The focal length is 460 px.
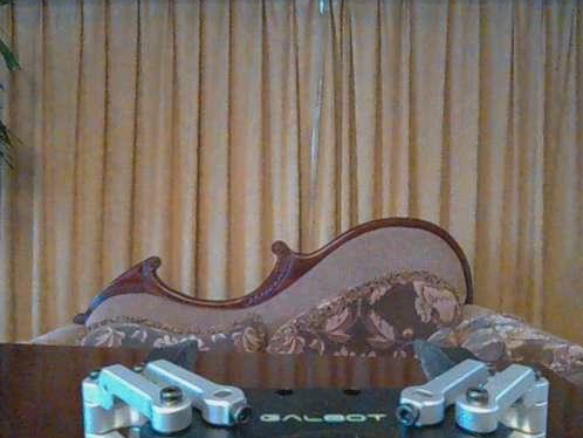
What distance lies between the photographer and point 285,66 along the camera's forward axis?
2534 millimetres

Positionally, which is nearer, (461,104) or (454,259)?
(454,259)

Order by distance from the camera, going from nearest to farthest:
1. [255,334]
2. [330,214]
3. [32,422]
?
1. [32,422]
2. [255,334]
3. [330,214]

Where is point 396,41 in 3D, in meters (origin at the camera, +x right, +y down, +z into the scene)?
(0.569, -0.963, 2.543)

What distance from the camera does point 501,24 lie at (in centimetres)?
252.1

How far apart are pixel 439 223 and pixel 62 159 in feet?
6.944

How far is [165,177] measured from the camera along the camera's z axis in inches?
99.39

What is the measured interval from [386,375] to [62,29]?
8.897 feet

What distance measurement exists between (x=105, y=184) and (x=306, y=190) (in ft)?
3.667

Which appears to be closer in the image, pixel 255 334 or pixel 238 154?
pixel 255 334

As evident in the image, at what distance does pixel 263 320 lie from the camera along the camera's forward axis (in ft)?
6.221

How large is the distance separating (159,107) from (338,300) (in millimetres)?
1540

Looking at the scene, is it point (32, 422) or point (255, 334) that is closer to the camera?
point (32, 422)

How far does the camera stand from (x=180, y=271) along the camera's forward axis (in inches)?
99.03

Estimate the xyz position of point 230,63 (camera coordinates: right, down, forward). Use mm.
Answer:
(-336, -845, 2541)

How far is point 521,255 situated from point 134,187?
2.158 meters

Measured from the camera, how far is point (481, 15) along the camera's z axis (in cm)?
252.7

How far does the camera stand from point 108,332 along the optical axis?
5.604 feet

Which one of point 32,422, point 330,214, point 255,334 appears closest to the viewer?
point 32,422

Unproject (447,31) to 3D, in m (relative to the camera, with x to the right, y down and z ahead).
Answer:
(0.844, -1.014, 2.532)

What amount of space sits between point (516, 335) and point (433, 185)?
4.195 feet

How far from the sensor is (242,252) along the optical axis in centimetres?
252.4

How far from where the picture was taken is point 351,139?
8.280ft
